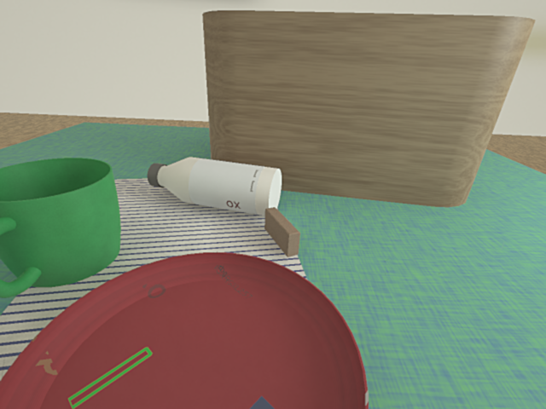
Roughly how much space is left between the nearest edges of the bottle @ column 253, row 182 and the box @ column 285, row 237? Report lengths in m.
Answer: 0.006
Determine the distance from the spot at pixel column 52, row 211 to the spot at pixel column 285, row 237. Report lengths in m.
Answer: 0.177
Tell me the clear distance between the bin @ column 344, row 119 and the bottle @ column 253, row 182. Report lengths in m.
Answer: 0.037
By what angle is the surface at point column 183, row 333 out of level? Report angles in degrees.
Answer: 0
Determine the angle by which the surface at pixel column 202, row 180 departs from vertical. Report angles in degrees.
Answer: 29
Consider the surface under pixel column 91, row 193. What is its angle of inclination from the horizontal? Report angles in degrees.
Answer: 90
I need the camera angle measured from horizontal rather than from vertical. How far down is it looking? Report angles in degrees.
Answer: 27
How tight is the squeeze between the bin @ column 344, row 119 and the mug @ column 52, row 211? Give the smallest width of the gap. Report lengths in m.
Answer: 0.167
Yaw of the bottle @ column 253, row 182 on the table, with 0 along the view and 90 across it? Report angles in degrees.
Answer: 76
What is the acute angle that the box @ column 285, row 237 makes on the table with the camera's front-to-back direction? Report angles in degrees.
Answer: 26
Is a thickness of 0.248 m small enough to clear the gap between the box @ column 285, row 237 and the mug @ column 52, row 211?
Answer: no
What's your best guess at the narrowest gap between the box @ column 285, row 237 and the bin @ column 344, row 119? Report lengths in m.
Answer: 0.102
